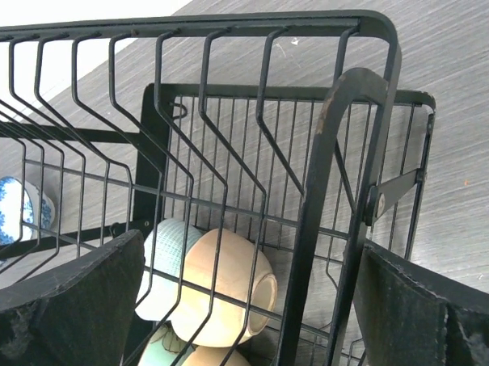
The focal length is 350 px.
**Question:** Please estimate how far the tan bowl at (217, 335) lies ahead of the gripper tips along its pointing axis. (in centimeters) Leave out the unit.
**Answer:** 2.6

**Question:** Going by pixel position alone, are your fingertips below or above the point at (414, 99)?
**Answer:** Below.

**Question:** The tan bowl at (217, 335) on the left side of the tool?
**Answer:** Yep.

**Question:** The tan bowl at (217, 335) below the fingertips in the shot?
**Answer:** Yep.

